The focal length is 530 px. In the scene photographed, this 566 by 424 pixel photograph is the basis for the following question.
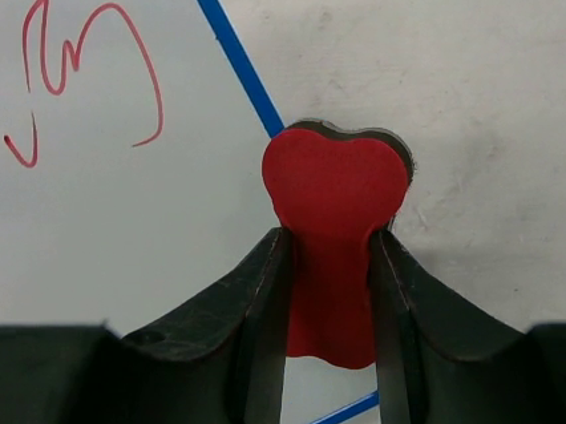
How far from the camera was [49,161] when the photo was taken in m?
0.181

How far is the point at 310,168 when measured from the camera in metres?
0.135

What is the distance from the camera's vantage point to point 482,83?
26.1cm

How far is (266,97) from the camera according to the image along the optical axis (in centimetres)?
17.5

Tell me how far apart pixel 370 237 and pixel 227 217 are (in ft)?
0.217

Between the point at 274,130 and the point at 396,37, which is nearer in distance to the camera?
the point at 274,130

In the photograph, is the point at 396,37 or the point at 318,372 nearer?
the point at 318,372

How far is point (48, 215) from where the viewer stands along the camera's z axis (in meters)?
0.187

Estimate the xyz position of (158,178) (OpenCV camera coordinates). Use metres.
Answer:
(-0.042, -0.012, 0.182)

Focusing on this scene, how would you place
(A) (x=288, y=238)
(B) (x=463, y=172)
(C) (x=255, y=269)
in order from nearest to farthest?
(C) (x=255, y=269) < (A) (x=288, y=238) < (B) (x=463, y=172)

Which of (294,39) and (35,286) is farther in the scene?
(294,39)

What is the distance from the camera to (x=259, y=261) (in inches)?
4.58

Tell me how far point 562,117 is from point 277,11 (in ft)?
0.566

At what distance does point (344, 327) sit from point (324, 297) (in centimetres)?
1.1

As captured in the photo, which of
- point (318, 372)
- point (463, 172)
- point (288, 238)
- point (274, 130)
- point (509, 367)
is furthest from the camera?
point (463, 172)

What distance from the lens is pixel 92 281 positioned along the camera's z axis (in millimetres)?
194

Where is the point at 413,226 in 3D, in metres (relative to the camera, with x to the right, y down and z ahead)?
(0.064, 0.007, 0.253)

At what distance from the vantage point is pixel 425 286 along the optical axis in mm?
98

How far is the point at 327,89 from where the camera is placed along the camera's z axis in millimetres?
285

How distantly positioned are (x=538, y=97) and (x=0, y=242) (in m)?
0.244

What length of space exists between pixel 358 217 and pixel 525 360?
0.100m

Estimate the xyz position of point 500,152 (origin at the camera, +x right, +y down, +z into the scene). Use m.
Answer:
(0.108, -0.029, 0.249)
